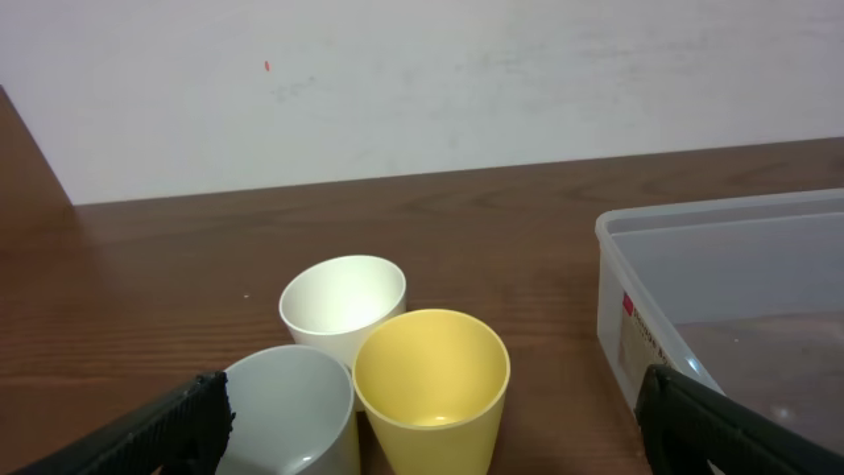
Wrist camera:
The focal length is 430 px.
Picture the camera frozen in place: which way must the container at (722, 294) move to reach the horizontal centre of the image?
Answer: Left.
The yellow cup at (431, 363) is the destination. Which way should the container at (722, 294) be pushed: left or right?
Answer: Left.
